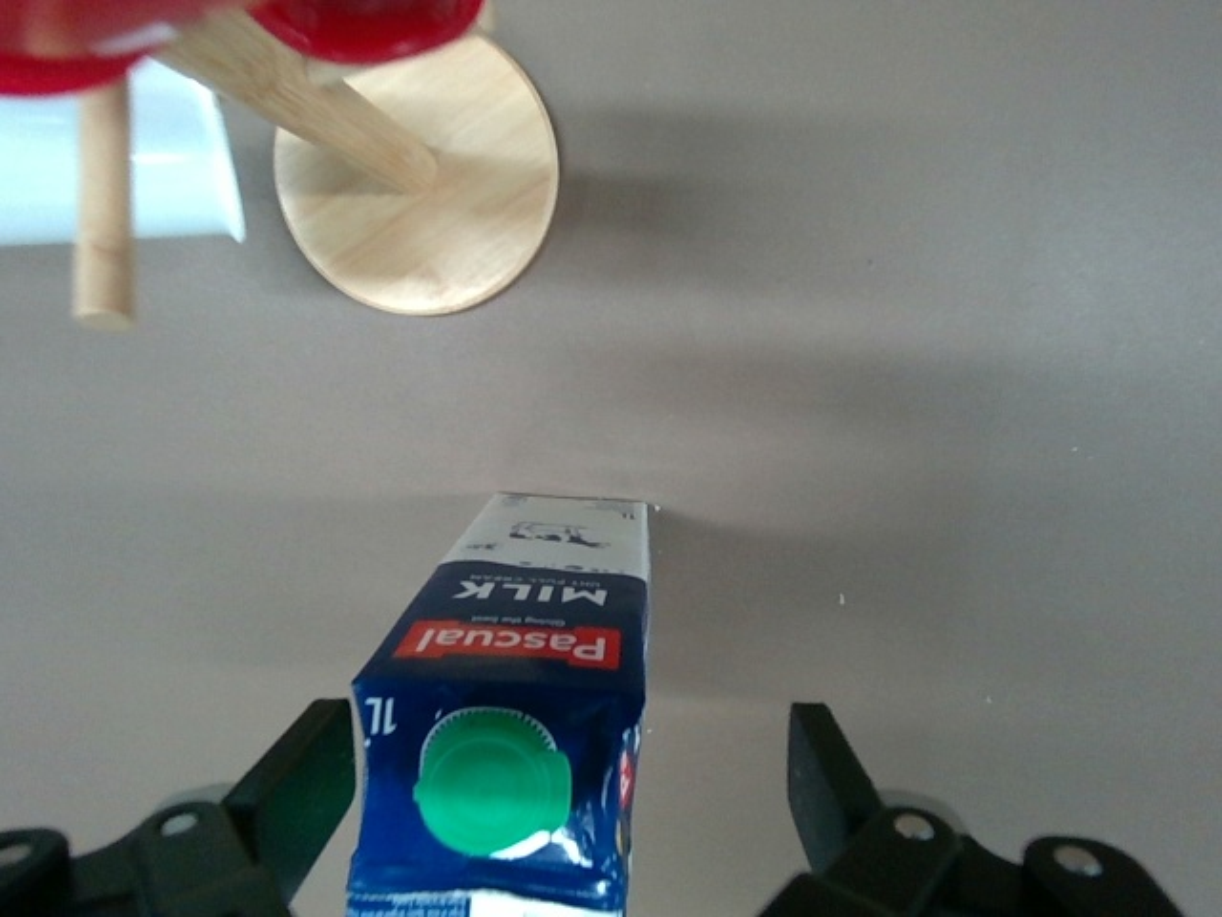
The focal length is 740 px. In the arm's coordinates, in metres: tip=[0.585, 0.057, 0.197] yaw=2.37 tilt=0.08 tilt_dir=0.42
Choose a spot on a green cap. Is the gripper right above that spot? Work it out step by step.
Green cap: pixel (493, 788)
Spot straight below the gripper: (573, 728)
Offset right in the picture ≈ -0.018 m
Offset up in the picture ≈ -0.010 m
Picture right, in the arm's axes = (cos(yaw), sin(yaw)) = (cos(2.37), sin(2.37)) = (-0.717, 0.697)
Picture up, in the arm's axes = (-sin(yaw), cos(yaw)) = (-0.697, -0.717)
Move = offset right × picture right + offset up × picture up = -0.018 × (-0.717, 0.697) + (-0.010) × (-0.697, -0.717) = (0.020, -0.005) m
Goal = tip + move = (0.585, 0.057) + (0.020, -0.005) = (0.605, 0.052) m
Distance to move = √(0.020² + (-0.005)²) = 0.021 m
Lined up (within 0.02 m)? 0.021 ≥ 0.02, so no
